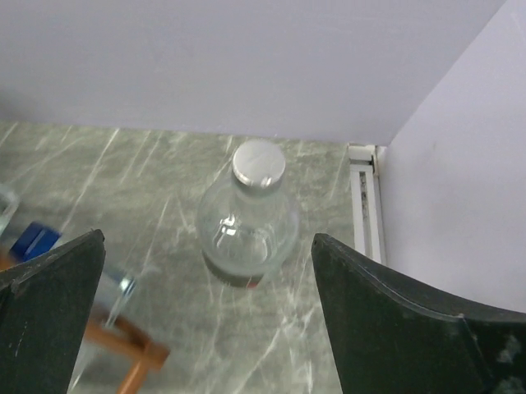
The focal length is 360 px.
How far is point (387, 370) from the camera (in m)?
0.08
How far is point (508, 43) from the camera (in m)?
0.28
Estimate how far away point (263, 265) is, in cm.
31.2
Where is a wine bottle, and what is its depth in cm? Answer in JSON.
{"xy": [249, 217], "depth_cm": 28.0}
